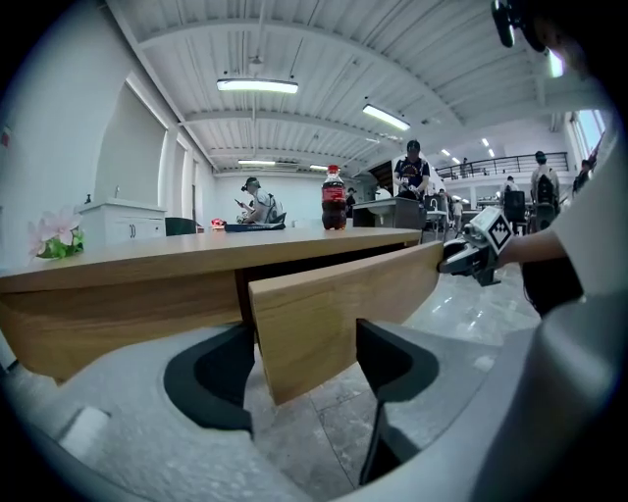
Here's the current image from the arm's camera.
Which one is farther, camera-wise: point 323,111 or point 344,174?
Point 344,174.

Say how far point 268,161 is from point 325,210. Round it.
17 ft.

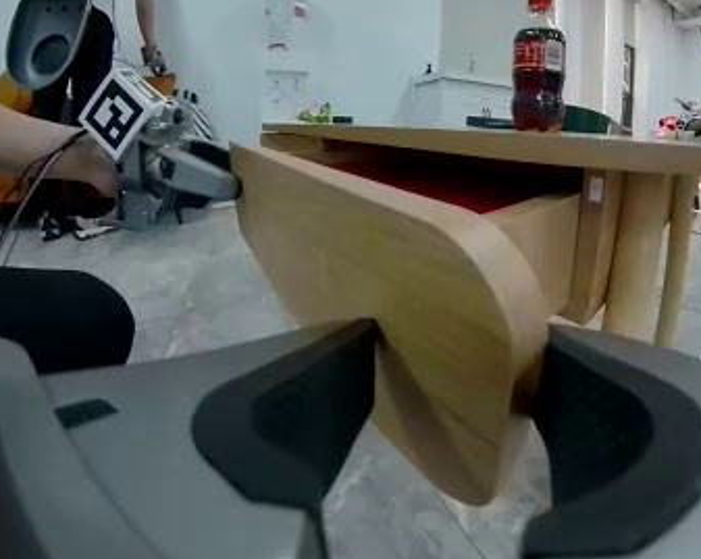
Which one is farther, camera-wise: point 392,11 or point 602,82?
Point 602,82.

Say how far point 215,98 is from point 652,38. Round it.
18 ft.

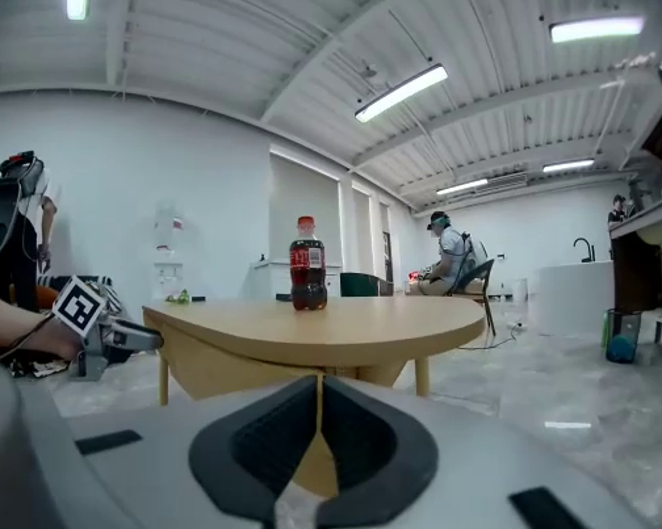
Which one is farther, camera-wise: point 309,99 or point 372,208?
Point 372,208.

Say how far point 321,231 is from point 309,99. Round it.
6 ft.

